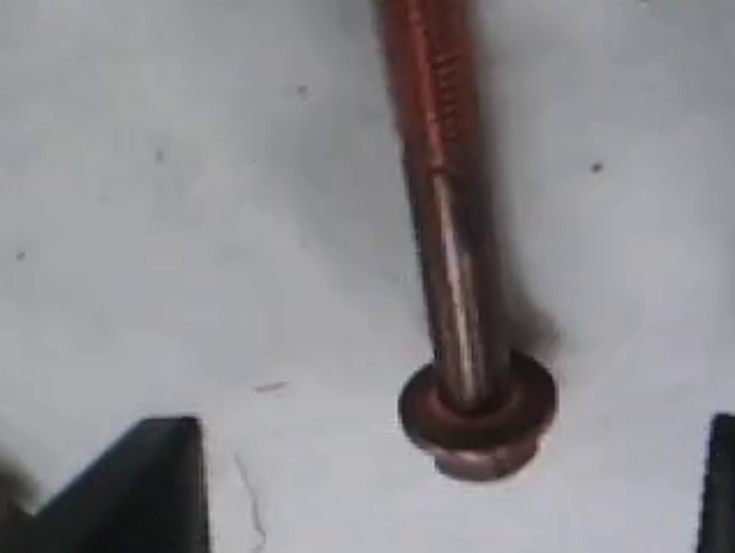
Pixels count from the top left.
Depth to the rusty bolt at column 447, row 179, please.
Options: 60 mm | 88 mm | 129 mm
129 mm
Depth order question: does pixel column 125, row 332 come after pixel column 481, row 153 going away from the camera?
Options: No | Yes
Yes
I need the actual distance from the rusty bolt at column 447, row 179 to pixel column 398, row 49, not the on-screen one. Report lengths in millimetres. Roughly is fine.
17 mm
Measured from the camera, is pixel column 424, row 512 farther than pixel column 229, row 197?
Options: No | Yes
Yes
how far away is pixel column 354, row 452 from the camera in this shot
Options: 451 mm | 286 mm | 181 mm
181 mm
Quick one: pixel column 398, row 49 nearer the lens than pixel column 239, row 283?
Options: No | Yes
Yes
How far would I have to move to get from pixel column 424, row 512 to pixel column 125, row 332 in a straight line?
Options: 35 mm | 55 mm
55 mm
